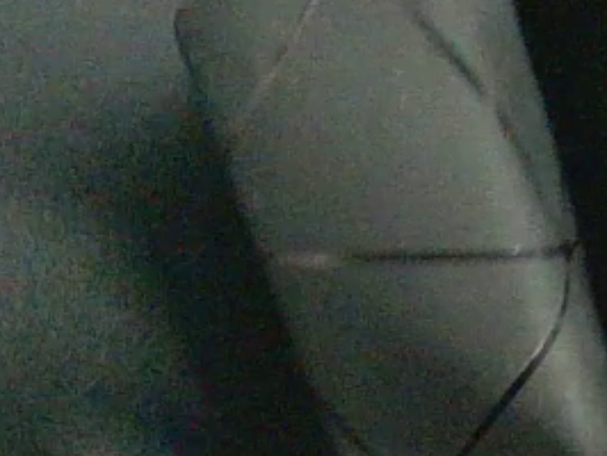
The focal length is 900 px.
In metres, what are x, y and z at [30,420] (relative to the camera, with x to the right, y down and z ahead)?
(-0.029, 0.021, 0.102)

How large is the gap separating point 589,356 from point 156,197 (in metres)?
0.06

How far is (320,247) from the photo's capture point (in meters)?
0.08

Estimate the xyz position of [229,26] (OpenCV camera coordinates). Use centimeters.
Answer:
(-0.6, -1.8, 8.4)

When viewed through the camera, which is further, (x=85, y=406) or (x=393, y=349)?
(x=85, y=406)

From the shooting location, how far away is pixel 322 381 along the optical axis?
0.09m

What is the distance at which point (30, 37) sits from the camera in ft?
0.35

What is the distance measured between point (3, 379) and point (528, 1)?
68mm

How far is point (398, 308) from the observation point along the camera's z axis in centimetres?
8.3

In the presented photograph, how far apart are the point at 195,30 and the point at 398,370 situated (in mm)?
36

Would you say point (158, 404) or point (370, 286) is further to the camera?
point (158, 404)

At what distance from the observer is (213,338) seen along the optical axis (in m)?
0.12

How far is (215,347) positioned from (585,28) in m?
0.06

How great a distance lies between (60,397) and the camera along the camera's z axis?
10.4 cm

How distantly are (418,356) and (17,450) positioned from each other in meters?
0.05

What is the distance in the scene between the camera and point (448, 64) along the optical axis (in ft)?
0.26

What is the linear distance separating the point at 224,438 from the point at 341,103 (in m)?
0.05

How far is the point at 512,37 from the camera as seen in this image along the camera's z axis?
0.08m

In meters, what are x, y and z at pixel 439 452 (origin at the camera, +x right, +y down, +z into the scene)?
(0.013, 0.021, 0.084)

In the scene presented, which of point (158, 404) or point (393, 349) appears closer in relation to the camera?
point (393, 349)

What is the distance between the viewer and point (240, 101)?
0.276 feet
